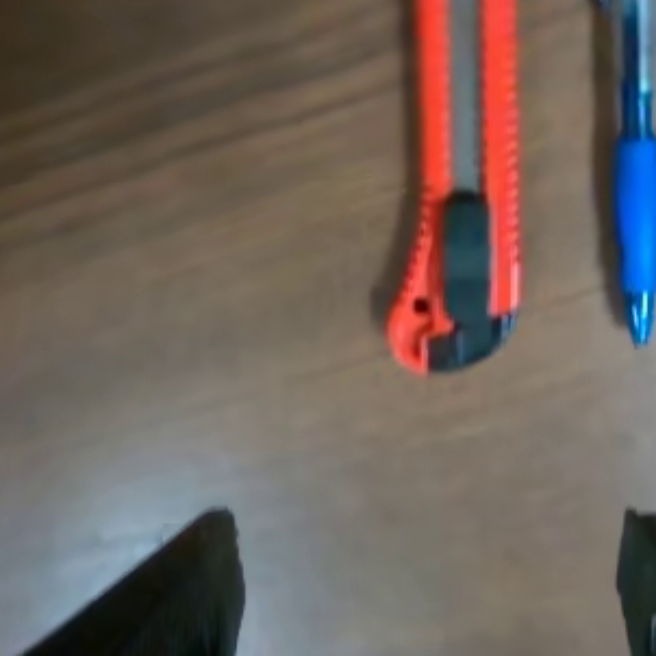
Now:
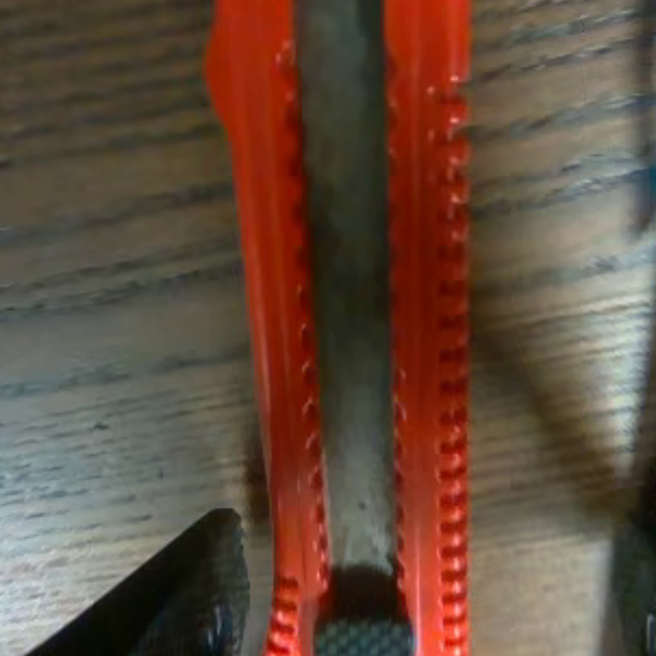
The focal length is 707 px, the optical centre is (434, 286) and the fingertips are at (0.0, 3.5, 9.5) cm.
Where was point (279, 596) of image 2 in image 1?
[423, 197]
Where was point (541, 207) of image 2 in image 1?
out of view
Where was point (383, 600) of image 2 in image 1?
[476, 196]
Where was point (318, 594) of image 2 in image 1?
[443, 196]
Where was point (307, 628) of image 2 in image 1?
[438, 215]
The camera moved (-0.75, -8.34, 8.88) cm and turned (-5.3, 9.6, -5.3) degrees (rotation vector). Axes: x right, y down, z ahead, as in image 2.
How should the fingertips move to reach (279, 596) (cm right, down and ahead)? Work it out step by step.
Same point in image 1: (423, 197)
Lens distortion: small
Corrected for the turn = (423, 197) rotated by (5.3, -9.6, 5.3) degrees = (314, 121)
Shift in y = 121 − 596 = -475 px
Pixels from centre = 121 − 286 = -165 px
Depth = (focal length × move down − pixels from centre × move ahead) ÷ shift = (707 × (-8.34) − (-165) × 8.88) ÷ (-475) = (-5896.38 − (-1465.2)) ÷ (-475) = -4431.18 ÷ (-475) = 9.3 cm
Right of the camera = (x − centre x) × depth ÷ focal length = (279 − 434) × 9.3 ÷ 707 = -2.0 cm
Down from the camera = (y − centre y) × depth ÷ focal length = (596 − 286) × 9.3 ÷ 707 = 4.1 cm
Offset = (right, down, depth) − fingertips = (-2.0, 4.1, 9.3) − (0.0, 3.5, 9.5) = (-2.0, 0.6, -0.2) cm
Is that point where the fingertips would close? maybe
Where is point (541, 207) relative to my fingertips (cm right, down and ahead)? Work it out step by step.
Same point in image 1: out of view, so can't triangulate
Depth ≈ 8.4 cm
Right of the camera = (x − centre x) × depth ÷ focal length = (541 − 434) × 8.4 ÷ 707 = 1.3 cm
Down from the camera = (y − centre y) × depth ÷ focal length = (207 − 286) × 8.4 ÷ 707 = -0.9 cm
Offset = (right, down, depth) − fingertips = (1.3, -0.9, 8.4) − (0.0, 3.5, 9.5) = (1.3, -4.4, -1.1) cm
Is that point where the fingertips would close? no
